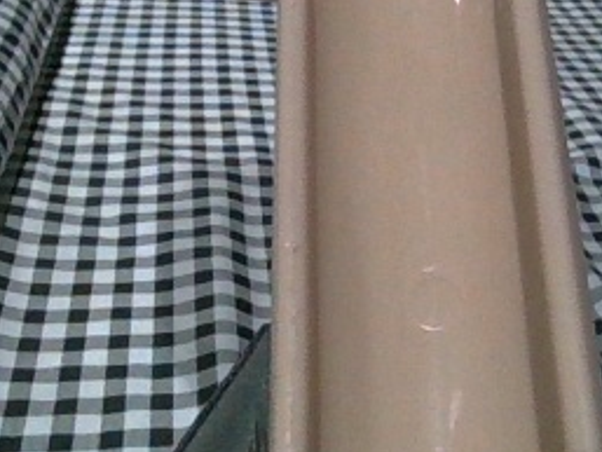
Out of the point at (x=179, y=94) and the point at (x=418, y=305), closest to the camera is the point at (x=418, y=305).
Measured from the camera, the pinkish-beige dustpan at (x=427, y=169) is 4.0in away.
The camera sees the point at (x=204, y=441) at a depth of 3.1in.
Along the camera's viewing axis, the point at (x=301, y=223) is 3.5in out.
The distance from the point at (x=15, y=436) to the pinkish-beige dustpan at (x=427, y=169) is 13.6in.
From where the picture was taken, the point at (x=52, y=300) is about 18.8in away.
